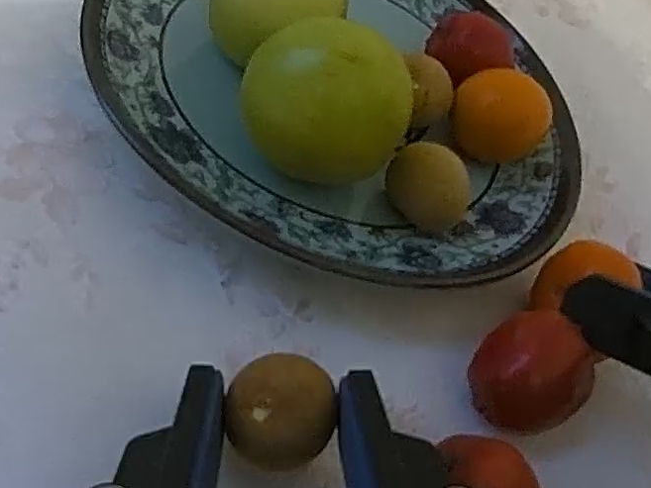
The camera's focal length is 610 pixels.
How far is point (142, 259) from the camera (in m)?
0.149
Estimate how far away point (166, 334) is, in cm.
13.9
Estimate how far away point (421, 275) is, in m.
0.148
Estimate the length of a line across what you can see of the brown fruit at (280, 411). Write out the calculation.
Actual size ≈ 2.4 cm
Edges: (280, 352), (280, 469)
Apparent size = 469 - 352 = 117 px
